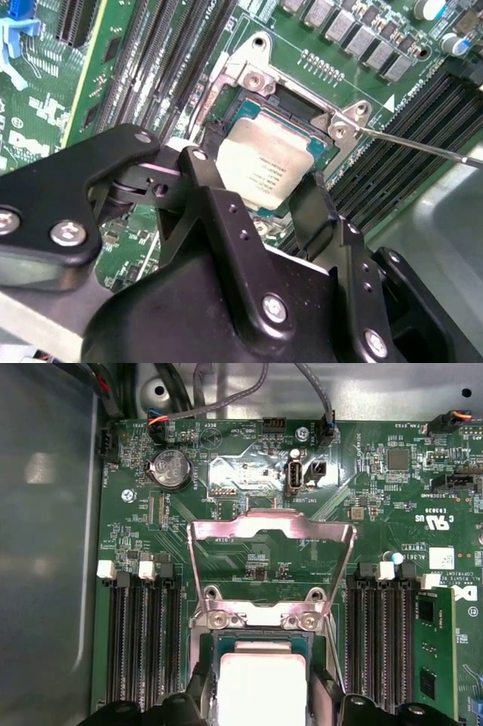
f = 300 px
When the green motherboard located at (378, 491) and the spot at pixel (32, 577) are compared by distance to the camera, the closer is the spot at pixel (32, 577).
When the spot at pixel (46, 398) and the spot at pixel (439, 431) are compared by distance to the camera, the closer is the spot at pixel (46, 398).
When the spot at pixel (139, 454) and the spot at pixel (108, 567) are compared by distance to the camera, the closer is the spot at pixel (108, 567).
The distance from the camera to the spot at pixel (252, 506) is 6 inches.
